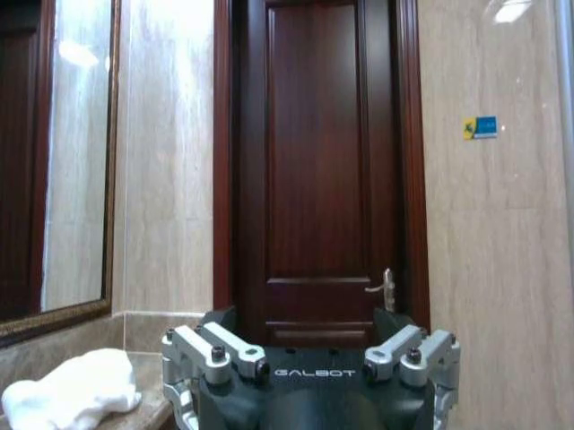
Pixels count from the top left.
1. Does the spot at <223, 184> sit beyond the 200 cm mark from the camera? True or false?
False.
2. Along the viewing direction, how far away is the spot at <338, 205>?
119.3 cm.
3. How far off is the spot at <352, 28> from whoever took this picture?
123.0 cm.
4. Tell me the distance from the camera to the spot at <315, 120>.
122.0 cm.
5. I want to know how far the spot at <205, 238> is from the camera.
115.3 cm.
6. How far back from the lens is the spot at <42, 206>?
119.5 cm.
7. Guess how far the spot at <58, 257> is from the lens.
118.2 cm.
